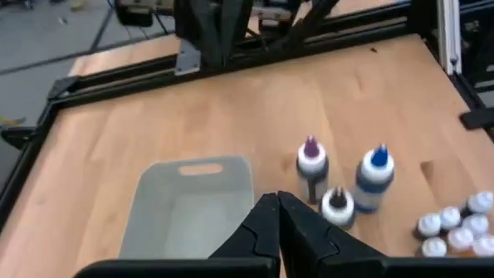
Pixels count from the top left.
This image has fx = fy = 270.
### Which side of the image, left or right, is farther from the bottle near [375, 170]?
Left

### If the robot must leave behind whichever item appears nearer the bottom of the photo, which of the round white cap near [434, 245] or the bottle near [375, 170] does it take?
The bottle

